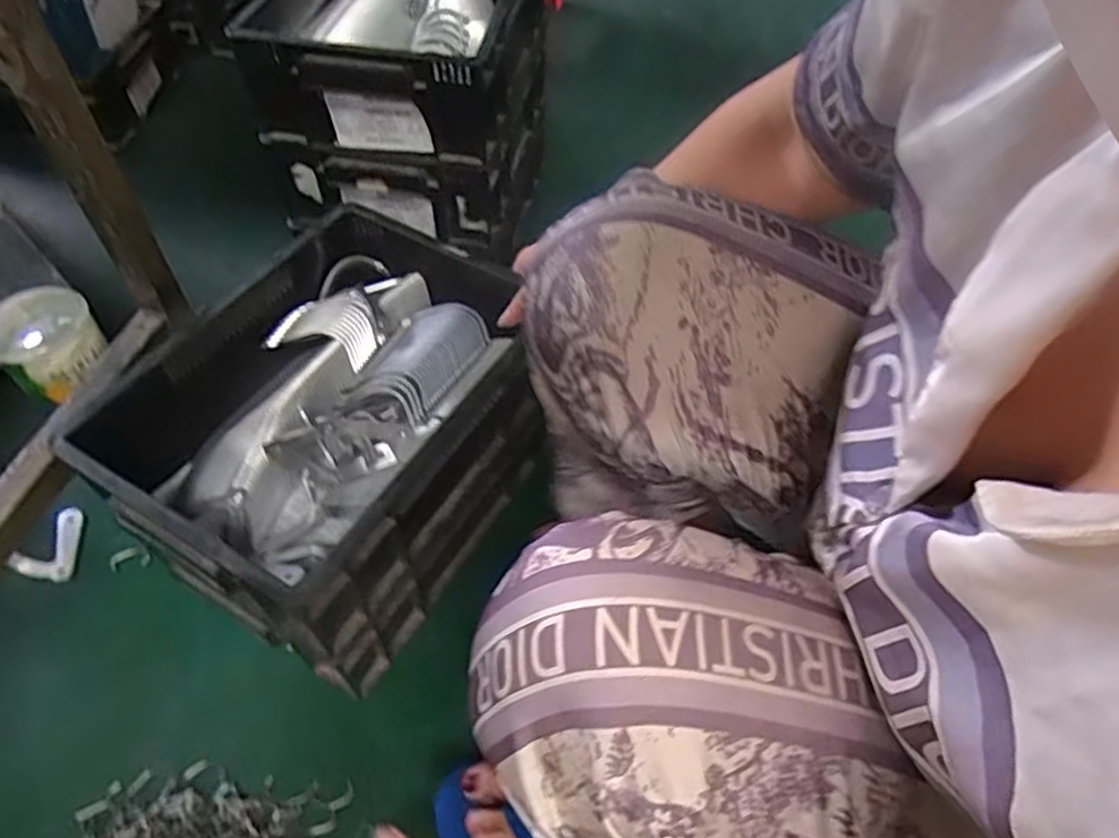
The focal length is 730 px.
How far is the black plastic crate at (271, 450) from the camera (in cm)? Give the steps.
Endpoints: (445, 244), (195, 590)
Physical span: about 36.5 cm
Apparent span = sqrt((445 - 195)^2 + (590 - 244)^2) = 427 px
Depth = focal length * physical span / apparent span = 730 * 36.5 / 427 = 62.4 cm
